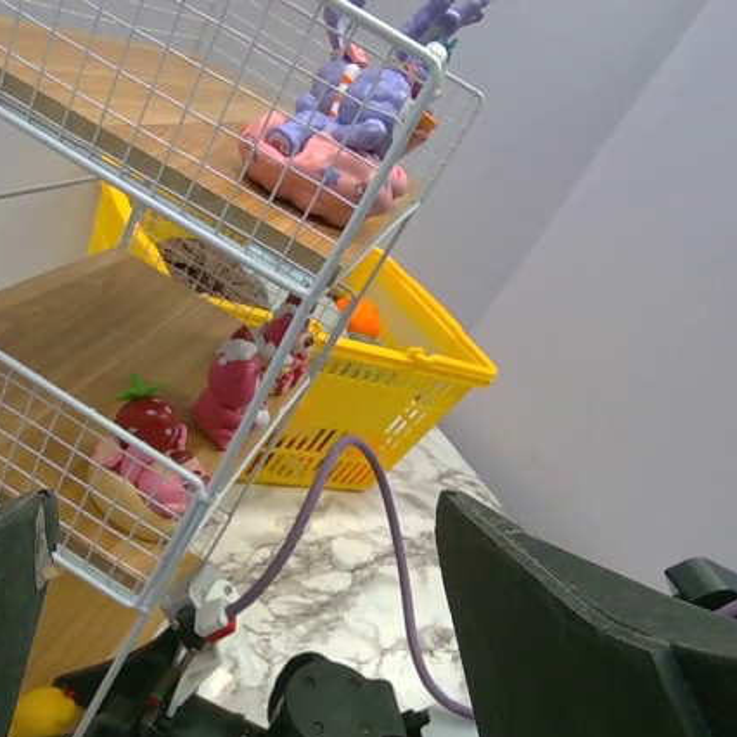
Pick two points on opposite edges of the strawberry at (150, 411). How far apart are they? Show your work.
True span ≈ 3.7 cm
Opposite edges: (124, 394), (186, 436)
Apparent span = √((186 - 124)² + (436 - 394)²) = 75 px
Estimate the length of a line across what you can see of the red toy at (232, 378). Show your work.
True span ≈ 6.8 cm
Opposite edges: (207, 434), (255, 330)
Apparent span = √((255 - 207)² + (434 - 330)²) = 115 px
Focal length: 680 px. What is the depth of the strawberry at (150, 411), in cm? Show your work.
Distance from the camera = focal length × true span / apparent span = 680 × 3.7 / 75 = 33.5 cm
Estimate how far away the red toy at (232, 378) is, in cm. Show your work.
Distance from the camera = focal length × true span / apparent span = 680 × 6.8 / 115 = 40.2 cm
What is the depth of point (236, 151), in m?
0.277
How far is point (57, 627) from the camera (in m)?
0.538
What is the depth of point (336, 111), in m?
0.256
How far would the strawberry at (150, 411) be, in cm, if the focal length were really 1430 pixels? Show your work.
Distance from the camera = focal length × true span / apparent span = 1430 × 3.7 / 75 = 70.5 cm
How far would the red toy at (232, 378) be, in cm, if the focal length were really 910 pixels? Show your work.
Distance from the camera = focal length × true span / apparent span = 910 × 6.8 / 115 = 53.8 cm
